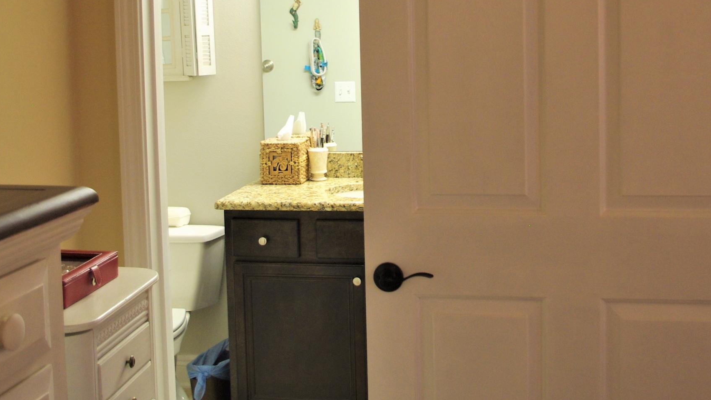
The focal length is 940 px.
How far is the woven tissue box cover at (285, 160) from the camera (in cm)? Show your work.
Edge pixels: (260, 160), (308, 160)
Real size ~ 18.5 cm
Size in the image = 308 - 260 = 48 px
Depth = focal length * real size / size in the image = 940 * 18.5 / 48 = 362.3 cm
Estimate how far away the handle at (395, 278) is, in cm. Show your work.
Edge pixels: (380, 264), (432, 277)
Real size ~ 11.6 cm
Size in the image = sqrt((432 - 380)**2 + (277 - 264)**2) = 54 px
Depth = focal length * real size / size in the image = 940 * 11.6 / 54 = 201.9 cm
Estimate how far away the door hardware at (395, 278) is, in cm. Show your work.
Edge pixels: (380, 263), (432, 277)
Real size ~ 11.6 cm
Size in the image = sqrt((432 - 380)**2 + (277 - 263)**2) = 54 px
Depth = focal length * real size / size in the image = 940 * 11.6 / 54 = 201.9 cm
